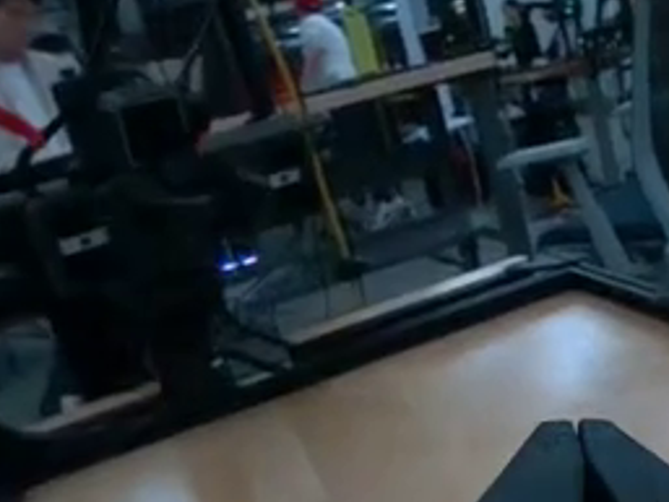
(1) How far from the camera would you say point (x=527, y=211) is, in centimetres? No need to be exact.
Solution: 294 cm
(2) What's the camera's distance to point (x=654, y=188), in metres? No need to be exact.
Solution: 2.04 m
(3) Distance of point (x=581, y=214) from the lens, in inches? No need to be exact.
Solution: 84 in
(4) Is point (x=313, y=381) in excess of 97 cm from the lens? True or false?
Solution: False
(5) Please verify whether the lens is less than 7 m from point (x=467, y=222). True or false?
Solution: True
